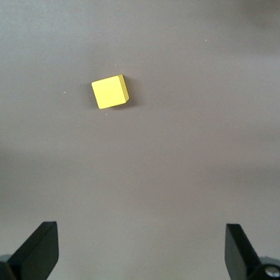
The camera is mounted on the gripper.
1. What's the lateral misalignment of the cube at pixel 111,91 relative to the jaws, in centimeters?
Left 7.7 cm
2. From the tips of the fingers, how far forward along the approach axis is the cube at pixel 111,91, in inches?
Around 13.5 in
